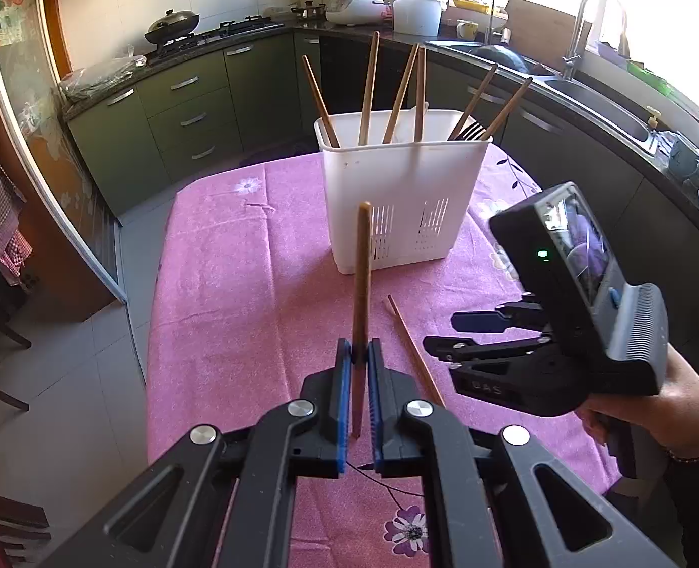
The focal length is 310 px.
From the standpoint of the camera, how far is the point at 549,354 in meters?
0.138

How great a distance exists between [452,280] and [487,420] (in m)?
0.156

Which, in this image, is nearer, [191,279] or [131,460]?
[191,279]

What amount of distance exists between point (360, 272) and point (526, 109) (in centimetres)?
80.5

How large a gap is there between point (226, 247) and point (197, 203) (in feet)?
0.402

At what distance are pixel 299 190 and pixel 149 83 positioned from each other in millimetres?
1354

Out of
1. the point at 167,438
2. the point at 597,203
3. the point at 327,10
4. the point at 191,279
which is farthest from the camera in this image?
the point at 327,10

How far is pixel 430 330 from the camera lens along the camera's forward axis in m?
0.297

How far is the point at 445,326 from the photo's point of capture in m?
0.299

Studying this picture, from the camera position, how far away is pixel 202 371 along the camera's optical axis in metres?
0.273

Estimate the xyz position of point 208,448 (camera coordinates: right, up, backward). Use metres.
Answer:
(-0.035, -0.041, -0.063)

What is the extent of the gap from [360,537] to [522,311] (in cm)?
22.2

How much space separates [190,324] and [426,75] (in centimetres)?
99.0

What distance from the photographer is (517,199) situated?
1.365ft

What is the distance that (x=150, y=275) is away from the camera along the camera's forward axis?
4.122ft

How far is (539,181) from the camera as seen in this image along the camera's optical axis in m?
0.714

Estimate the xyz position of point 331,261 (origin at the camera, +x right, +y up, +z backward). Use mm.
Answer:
(-20, 26, -350)

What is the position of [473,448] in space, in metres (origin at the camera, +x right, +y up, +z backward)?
(0.030, -0.041, -0.064)

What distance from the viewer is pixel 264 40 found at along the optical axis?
120.7 centimetres

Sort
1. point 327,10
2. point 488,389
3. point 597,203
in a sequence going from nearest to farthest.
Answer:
1. point 488,389
2. point 597,203
3. point 327,10

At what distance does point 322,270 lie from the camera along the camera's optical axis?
34.3 cm

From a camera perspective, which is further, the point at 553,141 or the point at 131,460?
the point at 131,460

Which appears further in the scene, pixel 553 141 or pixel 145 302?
pixel 145 302
